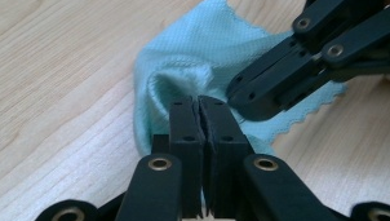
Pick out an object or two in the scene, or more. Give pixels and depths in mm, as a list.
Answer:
- cloth (185, 70): 161 mm

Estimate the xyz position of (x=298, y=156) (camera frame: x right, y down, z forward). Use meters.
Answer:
(0.062, 0.028, 0.177)

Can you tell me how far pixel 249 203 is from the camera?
0.234 feet

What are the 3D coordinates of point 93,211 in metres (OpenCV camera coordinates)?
(-0.022, 0.022, 0.059)

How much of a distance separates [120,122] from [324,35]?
0.399 feet

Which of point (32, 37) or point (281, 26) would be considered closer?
point (32, 37)

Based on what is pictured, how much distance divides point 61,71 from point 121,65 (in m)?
0.043

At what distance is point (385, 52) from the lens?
11.8 cm

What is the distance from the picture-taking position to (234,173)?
0.080 m

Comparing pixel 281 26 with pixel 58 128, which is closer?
pixel 58 128

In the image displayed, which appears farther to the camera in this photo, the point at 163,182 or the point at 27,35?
the point at 27,35

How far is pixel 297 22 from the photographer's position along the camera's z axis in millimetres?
133

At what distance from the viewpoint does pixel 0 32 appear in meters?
0.202

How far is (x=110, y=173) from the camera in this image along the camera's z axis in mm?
158

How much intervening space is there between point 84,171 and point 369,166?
170mm

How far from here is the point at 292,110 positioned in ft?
0.626

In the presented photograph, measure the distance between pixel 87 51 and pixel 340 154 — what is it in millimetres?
185

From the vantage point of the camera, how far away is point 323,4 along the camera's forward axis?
12.9cm
